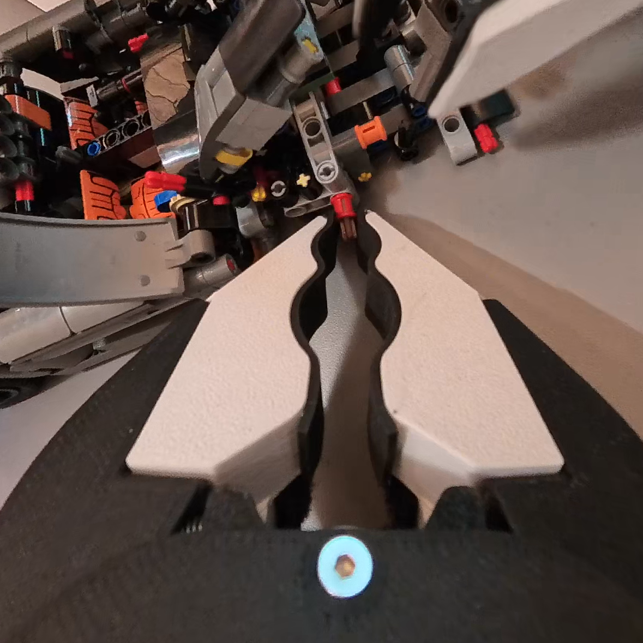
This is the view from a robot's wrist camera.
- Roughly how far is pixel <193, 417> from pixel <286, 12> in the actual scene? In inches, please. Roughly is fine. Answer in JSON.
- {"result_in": 3}
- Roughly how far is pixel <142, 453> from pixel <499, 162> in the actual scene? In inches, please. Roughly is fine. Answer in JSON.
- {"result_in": 5}
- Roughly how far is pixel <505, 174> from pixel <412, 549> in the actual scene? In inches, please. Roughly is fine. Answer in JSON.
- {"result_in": 5}
